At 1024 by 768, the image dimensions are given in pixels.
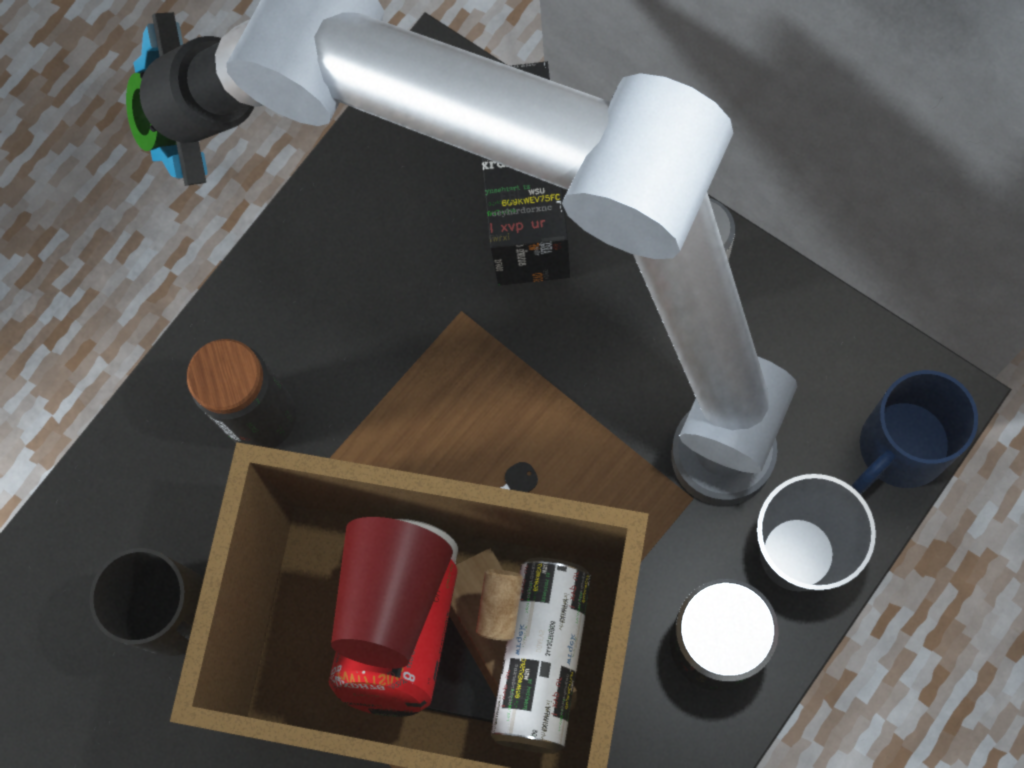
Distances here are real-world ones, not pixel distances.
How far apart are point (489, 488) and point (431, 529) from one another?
0.290ft

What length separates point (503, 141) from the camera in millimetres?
757

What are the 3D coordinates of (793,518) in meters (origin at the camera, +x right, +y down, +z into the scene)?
(0.227, 0.108, 1.202)

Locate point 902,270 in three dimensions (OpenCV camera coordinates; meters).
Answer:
(0.422, -0.123, 1.613)

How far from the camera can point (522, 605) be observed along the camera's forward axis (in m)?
1.085

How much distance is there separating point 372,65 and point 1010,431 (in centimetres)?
143.7

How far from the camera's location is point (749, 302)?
4.138 feet

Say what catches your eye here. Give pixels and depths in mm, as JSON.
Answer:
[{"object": "cup", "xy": [386, 589], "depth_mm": 1017}, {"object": "jar", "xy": [241, 393], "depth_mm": 1123}]

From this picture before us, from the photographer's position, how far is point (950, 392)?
45.61 inches

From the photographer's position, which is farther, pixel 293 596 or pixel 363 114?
pixel 363 114

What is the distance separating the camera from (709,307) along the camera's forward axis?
856mm

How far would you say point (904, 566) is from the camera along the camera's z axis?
6.413 ft

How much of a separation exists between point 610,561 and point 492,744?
0.565 feet

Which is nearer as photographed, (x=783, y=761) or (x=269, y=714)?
(x=269, y=714)

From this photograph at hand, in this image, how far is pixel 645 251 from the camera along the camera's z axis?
756 millimetres

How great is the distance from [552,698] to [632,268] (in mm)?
396

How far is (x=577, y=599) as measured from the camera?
1086mm

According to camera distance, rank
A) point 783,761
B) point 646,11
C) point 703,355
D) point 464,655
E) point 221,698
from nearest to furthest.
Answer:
point 703,355
point 221,698
point 464,655
point 646,11
point 783,761
